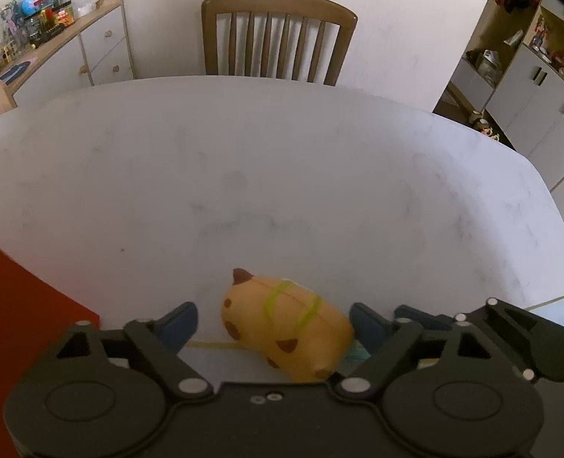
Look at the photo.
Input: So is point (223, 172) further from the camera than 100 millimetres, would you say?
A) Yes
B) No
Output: A)
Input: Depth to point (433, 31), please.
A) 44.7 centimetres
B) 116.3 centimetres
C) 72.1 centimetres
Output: C)
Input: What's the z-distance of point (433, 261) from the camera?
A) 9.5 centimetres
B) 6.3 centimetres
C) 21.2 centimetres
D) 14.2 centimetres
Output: C)
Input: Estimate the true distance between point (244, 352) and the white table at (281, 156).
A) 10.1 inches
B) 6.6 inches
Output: B)
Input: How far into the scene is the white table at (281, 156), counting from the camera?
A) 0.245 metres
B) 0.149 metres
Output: A)
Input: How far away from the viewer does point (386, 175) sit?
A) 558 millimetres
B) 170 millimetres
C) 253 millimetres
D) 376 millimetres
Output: C)
